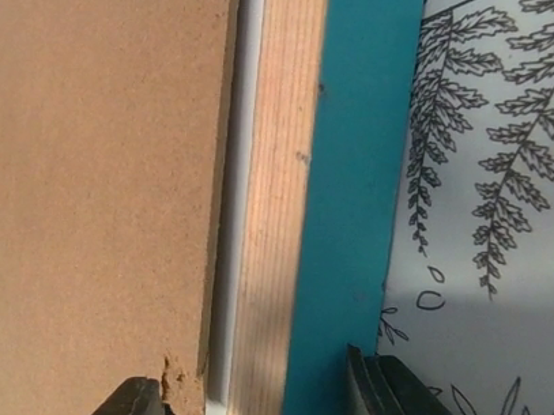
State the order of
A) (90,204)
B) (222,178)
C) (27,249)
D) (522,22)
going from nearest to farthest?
(522,22), (222,178), (90,204), (27,249)

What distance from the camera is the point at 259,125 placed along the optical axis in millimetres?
94

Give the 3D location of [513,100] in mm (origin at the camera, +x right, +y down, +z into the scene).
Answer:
(31, -14, 79)

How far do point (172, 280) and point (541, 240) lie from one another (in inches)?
2.80

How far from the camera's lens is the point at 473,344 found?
0.276 feet

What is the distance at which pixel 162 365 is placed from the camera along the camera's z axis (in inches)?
4.80

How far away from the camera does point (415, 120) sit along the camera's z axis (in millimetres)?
91

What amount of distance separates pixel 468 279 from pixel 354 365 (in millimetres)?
22

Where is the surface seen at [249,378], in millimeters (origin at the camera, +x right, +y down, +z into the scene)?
(-5, 28, 96)

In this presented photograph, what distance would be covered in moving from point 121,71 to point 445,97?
8.4cm

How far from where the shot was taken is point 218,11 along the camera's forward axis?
0.106 meters

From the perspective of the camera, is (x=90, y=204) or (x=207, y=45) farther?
(x=90, y=204)

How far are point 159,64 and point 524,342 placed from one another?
3.47 inches

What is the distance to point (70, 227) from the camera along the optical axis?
6.67 inches

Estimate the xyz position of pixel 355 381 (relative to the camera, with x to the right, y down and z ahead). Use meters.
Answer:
(0.011, 0.025, 0.087)

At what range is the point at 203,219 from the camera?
0.110m

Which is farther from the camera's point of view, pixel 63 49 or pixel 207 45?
pixel 63 49

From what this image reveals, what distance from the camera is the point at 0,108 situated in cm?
23.4

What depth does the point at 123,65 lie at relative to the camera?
0.455 ft

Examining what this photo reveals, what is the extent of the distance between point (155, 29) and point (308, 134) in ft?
0.192

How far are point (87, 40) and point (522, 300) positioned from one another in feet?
0.421

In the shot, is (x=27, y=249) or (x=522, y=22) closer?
(x=522, y=22)

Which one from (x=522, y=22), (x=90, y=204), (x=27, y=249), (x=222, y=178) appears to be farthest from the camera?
(x=27, y=249)
